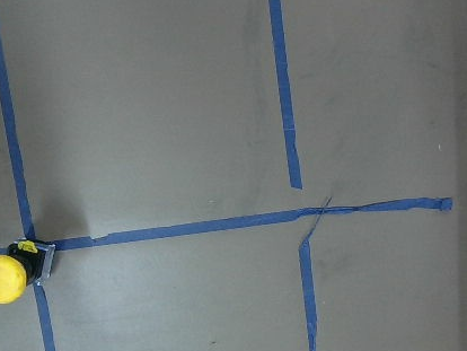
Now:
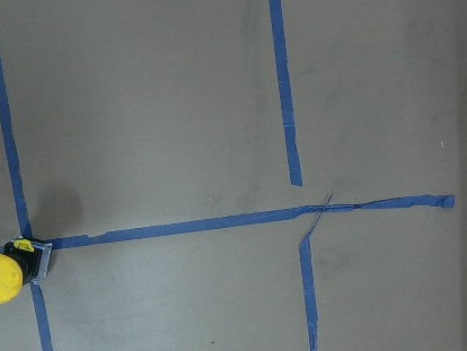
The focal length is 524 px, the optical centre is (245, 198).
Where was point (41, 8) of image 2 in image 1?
[45, 13]
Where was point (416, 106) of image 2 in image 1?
[414, 110]
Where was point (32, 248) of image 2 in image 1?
[35, 250]
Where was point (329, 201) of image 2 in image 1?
[329, 203]
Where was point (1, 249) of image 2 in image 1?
[5, 251]
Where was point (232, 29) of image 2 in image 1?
[233, 34]
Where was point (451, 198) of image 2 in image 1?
[449, 200]
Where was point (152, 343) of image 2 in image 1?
[154, 344]
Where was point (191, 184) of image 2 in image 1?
[192, 186]
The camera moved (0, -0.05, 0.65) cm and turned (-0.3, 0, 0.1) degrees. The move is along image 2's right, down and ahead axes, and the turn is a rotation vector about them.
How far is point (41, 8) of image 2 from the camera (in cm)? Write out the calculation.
In image 1: (45, 13)
Lens distortion: small
Corrected for the turn = (45, 13) rotated by (0.3, 0, -0.1) degrees = (44, 10)
Shift in x = 44 - 41 = 3 px, too small to triangulate
Estimated depth ~ 43.9 cm
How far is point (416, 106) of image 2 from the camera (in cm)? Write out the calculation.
In image 1: (414, 110)
Lens distortion: small
Corrected for the turn = (414, 110) rotated by (0.3, 0, -0.1) degrees = (414, 107)
Shift in x = 414 - 416 = -2 px, too small to triangulate
Estimated depth ~ 44.7 cm
